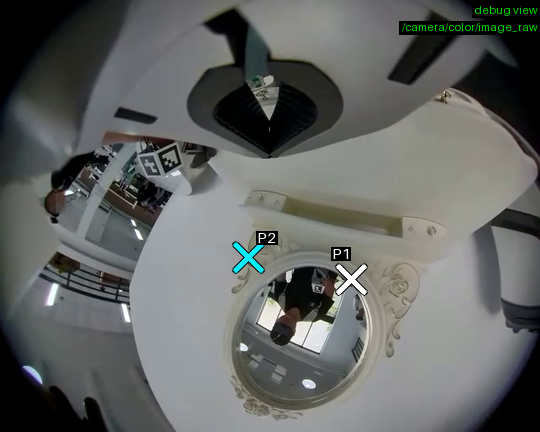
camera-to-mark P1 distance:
13.5 inches
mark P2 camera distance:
20.2 inches
